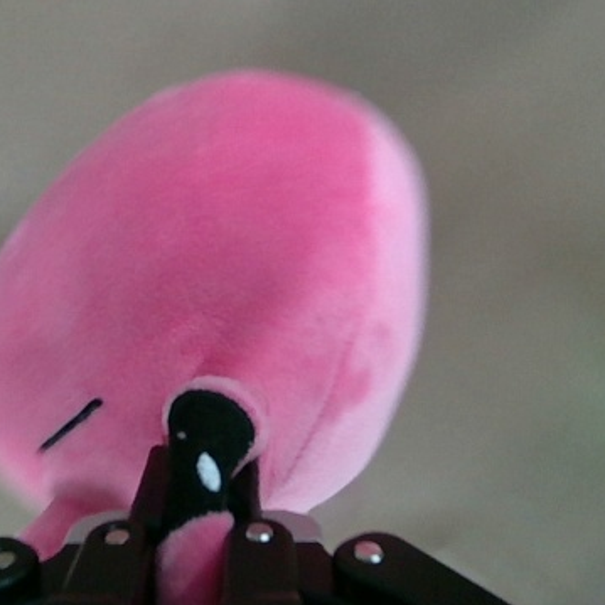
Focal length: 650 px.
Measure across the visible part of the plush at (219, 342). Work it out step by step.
Real size ≈ 13.3 cm
Opposite edges: (46, 192), (364, 467)
Size in the image = sqrt((364 - 46)^2 + (467 - 192)^2) = 420 px
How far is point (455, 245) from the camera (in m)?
0.54
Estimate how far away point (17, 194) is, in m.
0.51
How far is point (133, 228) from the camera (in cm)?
18.6
